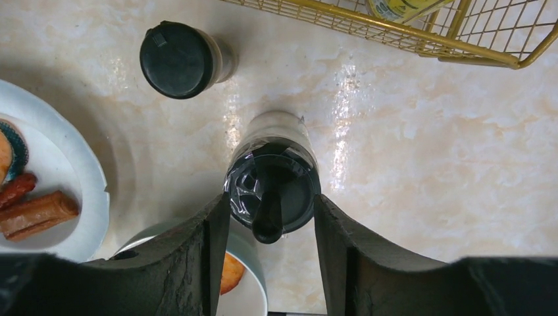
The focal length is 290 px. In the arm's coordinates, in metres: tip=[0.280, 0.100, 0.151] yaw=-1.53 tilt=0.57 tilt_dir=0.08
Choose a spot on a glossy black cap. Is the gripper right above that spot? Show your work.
Glossy black cap: pixel (175, 52)
Where the gripper would land: (272, 187)
Offset right in the picture ~ -0.054 m
Offset up in the picture ~ 0.073 m
Picture right, in the arm's axes = (cos(yaw), sin(yaw)) = (cos(-1.53), sin(-1.53)) = (0.041, -0.999)
Picture up, in the arm's axes = (-sin(yaw), cos(yaw)) = (0.999, 0.041)
Move = offset right * picture right + offset up * picture up = -0.054 * (0.041, -0.999) + 0.073 * (0.999, 0.041) = (0.071, 0.057) m
New position = tip + move = (0.280, 0.100) + (0.071, 0.057) = (0.351, 0.157) m
Length of the move = sqrt(0.071**2 + 0.057**2) = 0.091 m
Lined up (within 0.02 m)? 0.091 >= 0.02, so no
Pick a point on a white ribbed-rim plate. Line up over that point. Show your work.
White ribbed-rim plate: pixel (54, 160)
Where the gripper would land: (272, 187)
Offset right in the picture ~ -0.223 m
Offset up in the picture ~ -0.024 m, after correcting for the viewing angle (in raw pixels, the point is above the landing spot)
Picture right, in the arm's axes = (cos(yaw), sin(yaw)) = (cos(-1.53), sin(-1.53)) = (0.041, -0.999)
Picture up, in the arm's axes = (-sin(yaw), cos(yaw)) = (0.999, 0.041)
Move = offset right * picture right + offset up * picture up = -0.223 * (0.041, -0.999) + (-0.024) * (0.999, 0.041) = (-0.033, 0.222) m
New position = tip + move = (0.280, 0.100) + (-0.033, 0.222) = (0.247, 0.322) m
Length of the move = sqrt((-0.033)**2 + 0.222**2) = 0.224 m
Lined up before moving (within 0.02 m)? 0.224 >= 0.02, so no
